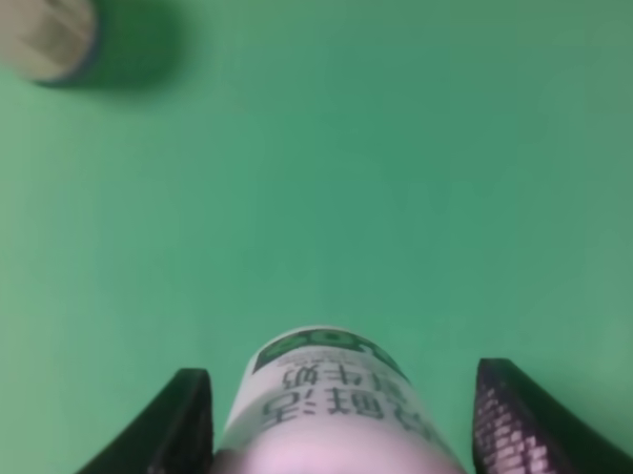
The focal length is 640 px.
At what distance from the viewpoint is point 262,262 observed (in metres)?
0.357

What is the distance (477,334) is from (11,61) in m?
0.298

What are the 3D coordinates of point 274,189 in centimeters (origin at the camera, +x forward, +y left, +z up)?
(36.3, 2.4, 2.7)

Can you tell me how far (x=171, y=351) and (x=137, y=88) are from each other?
0.521 feet

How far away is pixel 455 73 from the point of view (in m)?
0.355

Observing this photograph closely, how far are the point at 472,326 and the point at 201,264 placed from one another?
15.2 centimetres

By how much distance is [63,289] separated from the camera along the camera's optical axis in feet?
1.234

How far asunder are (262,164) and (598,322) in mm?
196

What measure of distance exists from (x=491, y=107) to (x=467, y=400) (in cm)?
15.6

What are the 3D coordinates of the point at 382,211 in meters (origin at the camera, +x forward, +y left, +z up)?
(0.349, -0.036, 0.014)

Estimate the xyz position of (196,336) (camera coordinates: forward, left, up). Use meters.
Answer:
(0.357, 0.067, -0.056)

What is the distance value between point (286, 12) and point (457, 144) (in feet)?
0.424

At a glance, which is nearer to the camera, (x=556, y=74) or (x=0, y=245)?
(x=556, y=74)

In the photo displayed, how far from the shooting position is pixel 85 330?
0.369 meters

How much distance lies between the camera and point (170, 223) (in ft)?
1.216

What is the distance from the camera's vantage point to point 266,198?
363 millimetres

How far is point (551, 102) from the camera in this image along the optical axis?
34.3cm

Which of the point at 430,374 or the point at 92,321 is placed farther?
the point at 92,321

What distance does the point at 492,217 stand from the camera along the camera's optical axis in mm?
338

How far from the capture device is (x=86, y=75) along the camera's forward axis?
1.298 feet
